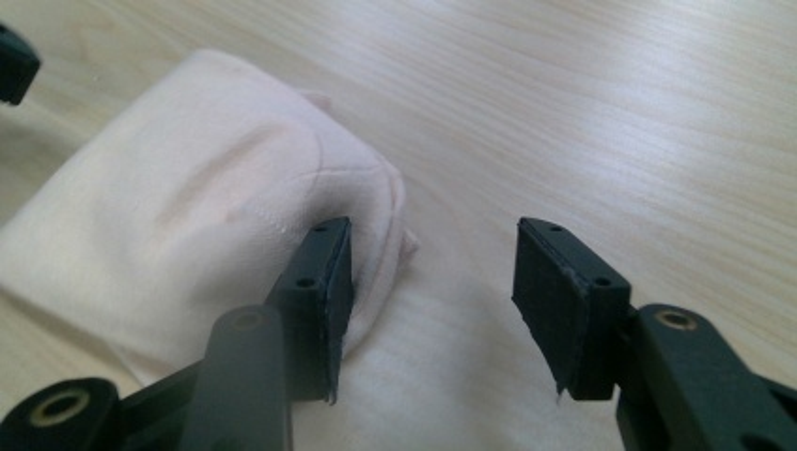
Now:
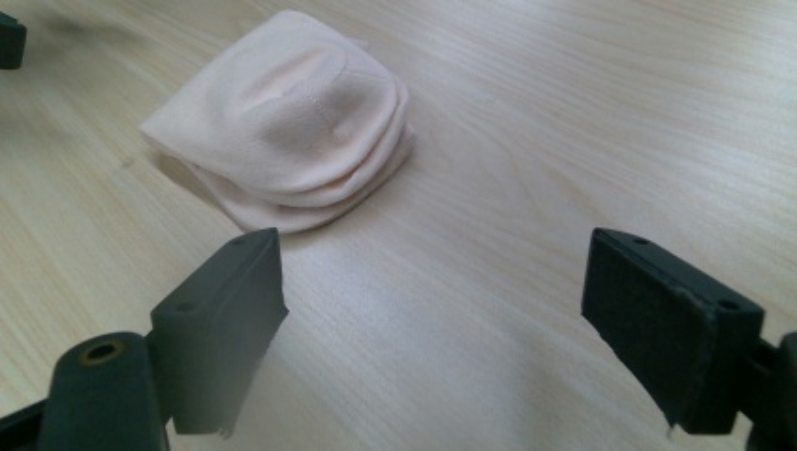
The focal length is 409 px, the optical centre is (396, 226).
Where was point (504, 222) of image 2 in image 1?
[455, 314]
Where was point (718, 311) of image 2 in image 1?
on the gripper
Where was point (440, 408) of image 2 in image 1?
out of view
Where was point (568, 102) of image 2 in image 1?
[512, 138]
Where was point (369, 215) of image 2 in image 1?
hidden
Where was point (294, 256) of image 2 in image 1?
hidden
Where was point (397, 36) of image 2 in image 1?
[300, 53]
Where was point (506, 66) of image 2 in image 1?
[437, 92]
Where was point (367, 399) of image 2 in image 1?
out of view
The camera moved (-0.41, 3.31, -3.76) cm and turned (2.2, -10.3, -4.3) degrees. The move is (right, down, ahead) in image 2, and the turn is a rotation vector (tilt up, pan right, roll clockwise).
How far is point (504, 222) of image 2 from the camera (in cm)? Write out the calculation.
In image 1: (455, 314)
Lens distortion: small
Corrected for the turn = (455, 314) rotated by (-2.2, 10.3, 4.3) degrees = (526, 342)
Shift in y = 342 - 222 = 120 px
Pixels from centre = 342 - 226 = 116 px
Depth = (focal length * move down - pixels from centre * move ahead) / shift = (409 * 3.31 - 116 * (-3.76)) / 120 = (1353.79 - (-436.16)) / 120 = 1789.95 / 120 = 14.9 cm
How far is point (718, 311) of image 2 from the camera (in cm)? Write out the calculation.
In image 1: it moves with the camera, so can't triangulate
Estimated depth ~ 6.3 cm
